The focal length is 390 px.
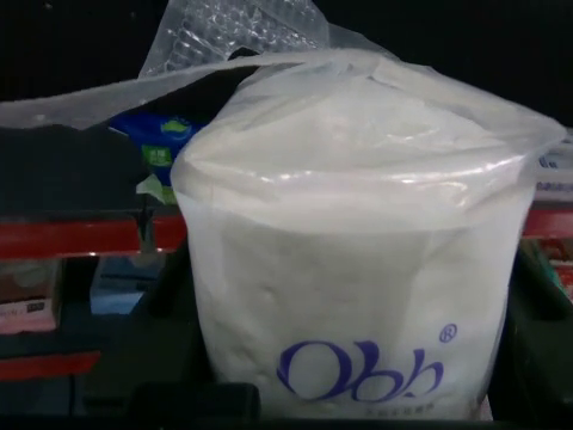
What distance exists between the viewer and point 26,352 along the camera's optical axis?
2.276ft

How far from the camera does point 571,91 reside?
0.68 m

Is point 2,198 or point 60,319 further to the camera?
point 60,319

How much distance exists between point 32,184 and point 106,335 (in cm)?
40.3

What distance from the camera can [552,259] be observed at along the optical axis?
2.916ft

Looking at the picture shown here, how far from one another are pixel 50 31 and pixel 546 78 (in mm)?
771

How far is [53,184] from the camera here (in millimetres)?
404

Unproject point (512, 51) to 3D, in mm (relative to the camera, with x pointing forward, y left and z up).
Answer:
(626, -372, 269)

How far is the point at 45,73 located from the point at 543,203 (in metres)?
0.63

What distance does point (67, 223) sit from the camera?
0.39 meters

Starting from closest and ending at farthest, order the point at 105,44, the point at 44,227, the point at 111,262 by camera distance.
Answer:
the point at 44,227 < the point at 105,44 < the point at 111,262

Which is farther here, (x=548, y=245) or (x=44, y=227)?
(x=548, y=245)

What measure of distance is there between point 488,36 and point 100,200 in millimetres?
607

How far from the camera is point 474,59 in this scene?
628 millimetres

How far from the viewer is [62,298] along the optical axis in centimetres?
72.7

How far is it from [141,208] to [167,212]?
27 millimetres

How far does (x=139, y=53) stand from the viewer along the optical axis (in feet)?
1.76

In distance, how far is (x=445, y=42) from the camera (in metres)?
0.60

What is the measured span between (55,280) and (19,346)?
0.400ft

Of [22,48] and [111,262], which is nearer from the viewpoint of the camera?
[22,48]

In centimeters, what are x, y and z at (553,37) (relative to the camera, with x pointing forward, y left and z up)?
(61.8, -43.6, 29.1)

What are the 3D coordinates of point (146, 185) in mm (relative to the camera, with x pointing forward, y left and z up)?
(405, 142, 30)

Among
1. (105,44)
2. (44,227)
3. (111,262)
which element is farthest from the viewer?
(111,262)
